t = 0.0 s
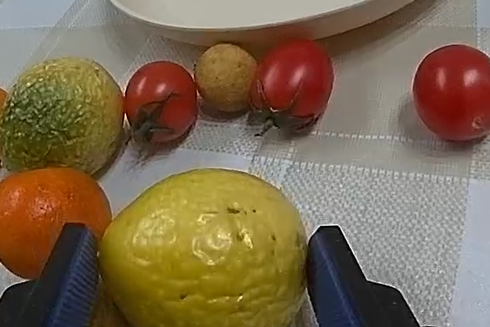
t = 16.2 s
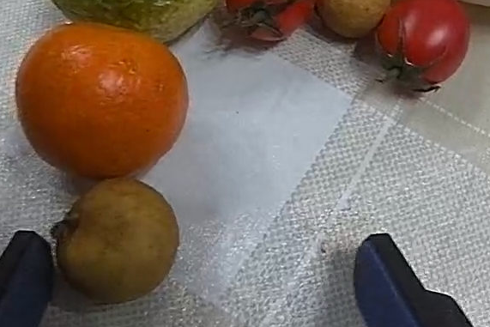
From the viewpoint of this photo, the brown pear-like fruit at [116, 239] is 10.7 cm away.
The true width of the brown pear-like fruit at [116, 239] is 2.6 cm.
